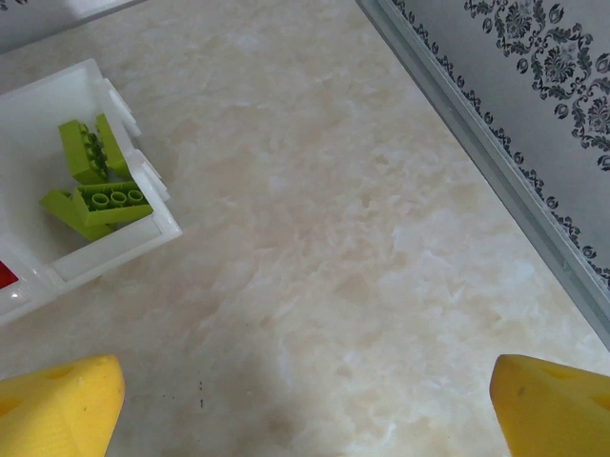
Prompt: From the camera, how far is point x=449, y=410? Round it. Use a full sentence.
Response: The distance from the camera to point x=449, y=410 comes out to 0.30 metres.

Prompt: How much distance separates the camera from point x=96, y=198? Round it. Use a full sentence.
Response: In this image, the depth of point x=96, y=198 is roughly 0.33 metres.

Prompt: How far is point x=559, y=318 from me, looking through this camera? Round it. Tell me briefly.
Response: The camera sees point x=559, y=318 at a depth of 0.32 metres.

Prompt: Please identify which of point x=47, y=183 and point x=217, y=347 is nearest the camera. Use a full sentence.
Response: For point x=47, y=183 versus point x=217, y=347, closer to the camera is point x=217, y=347.

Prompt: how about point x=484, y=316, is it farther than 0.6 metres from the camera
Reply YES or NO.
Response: NO.

